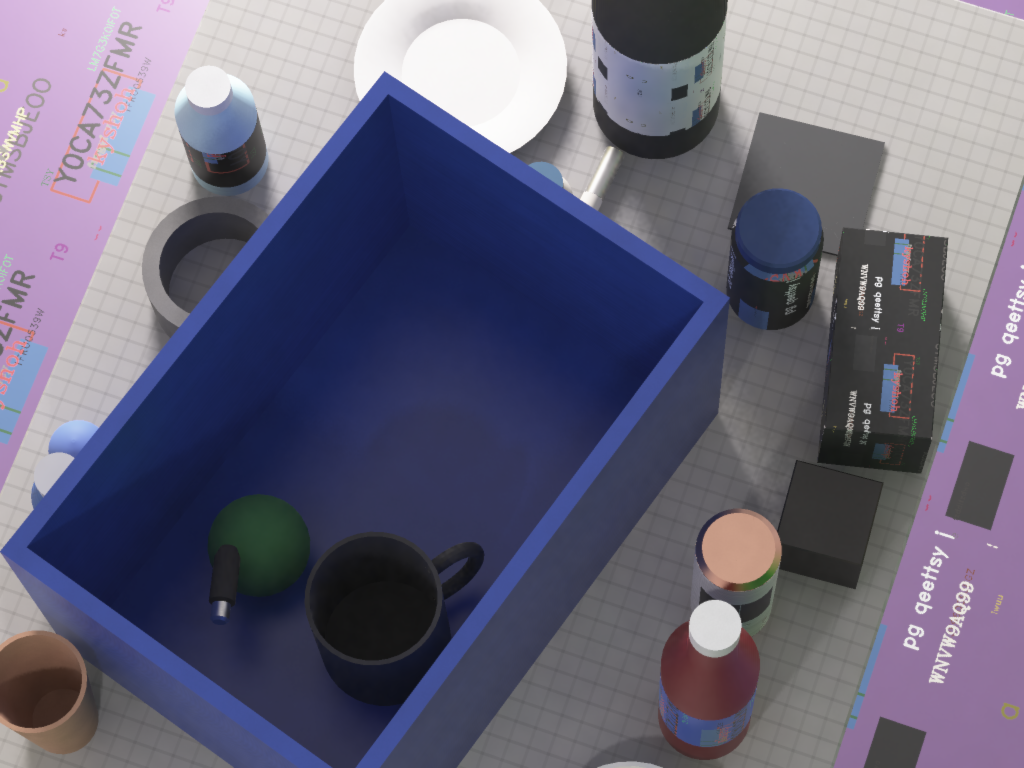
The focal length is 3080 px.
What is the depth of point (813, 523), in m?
1.977
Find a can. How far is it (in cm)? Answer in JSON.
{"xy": [737, 565], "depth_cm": 189.1}
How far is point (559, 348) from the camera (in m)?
2.080
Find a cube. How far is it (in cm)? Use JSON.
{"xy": [827, 523], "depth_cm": 197.7}
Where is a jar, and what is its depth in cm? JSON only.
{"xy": [774, 259], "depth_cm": 197.3}
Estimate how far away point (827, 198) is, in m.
2.109
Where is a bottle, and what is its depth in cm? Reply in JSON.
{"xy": [708, 683], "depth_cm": 183.4}
